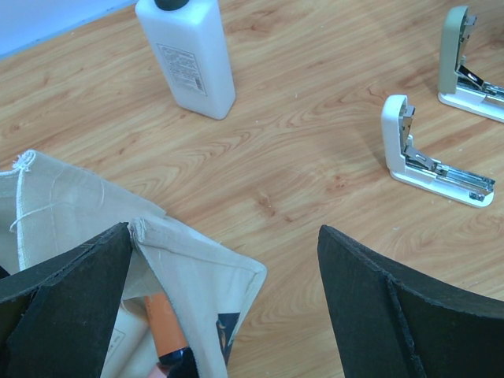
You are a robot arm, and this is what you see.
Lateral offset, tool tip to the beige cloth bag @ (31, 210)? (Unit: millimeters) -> The lateral move that lines the hand up with the beige cloth bag is 83 millimeters to the left.
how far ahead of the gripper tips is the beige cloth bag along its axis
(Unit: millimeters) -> The forward offset of the beige cloth bag from the gripper's fingertips along the approach axis is 6 millimeters.
